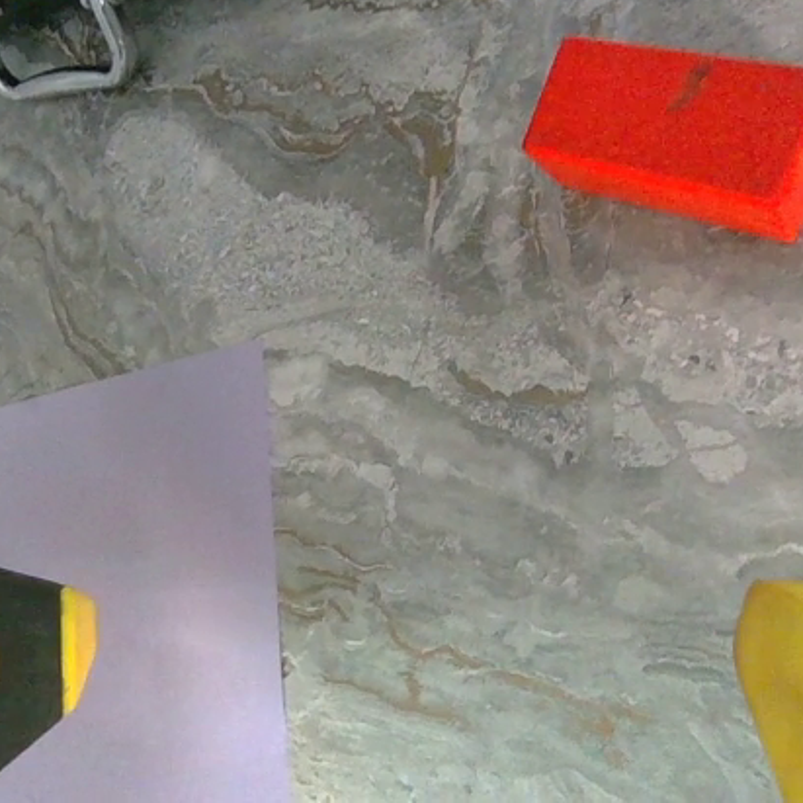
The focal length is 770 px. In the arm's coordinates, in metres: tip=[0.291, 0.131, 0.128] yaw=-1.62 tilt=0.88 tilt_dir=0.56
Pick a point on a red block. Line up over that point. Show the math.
Red block: pixel (684, 135)
Where the gripper would land: (627, 570)
Error right in the picture ≈ 0.031 m
Error up in the picture ≈ 0.092 m
Picture right, in the arm's axes = (cos(yaw), sin(yaw)) = (cos(-1.62), sin(-1.62)) = (-0.049, -0.999)
Picture up, in the arm's axes = (-sin(yaw), cos(yaw)) = (0.999, -0.049)
Move = error right · picture right + error up · picture up = 0.031 · (-0.049, -0.999) + 0.092 · (0.999, -0.049) = (0.090, -0.035) m
Target = tip + move = (0.291, 0.131) + (0.090, -0.035) = (0.381, 0.096) m
Length of the move = √(0.090² + (-0.035)²) = 0.097 m
Lined up before moving (within 0.02 m)? 0.097 ≥ 0.02, so no
